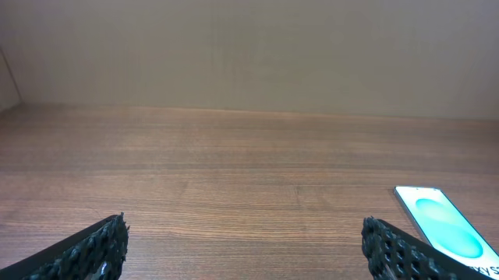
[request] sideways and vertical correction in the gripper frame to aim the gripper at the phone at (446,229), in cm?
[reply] Go 24.5 centimetres right and 16.5 centimetres down.
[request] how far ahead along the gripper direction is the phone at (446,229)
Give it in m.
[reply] Something like 0.161 metres.
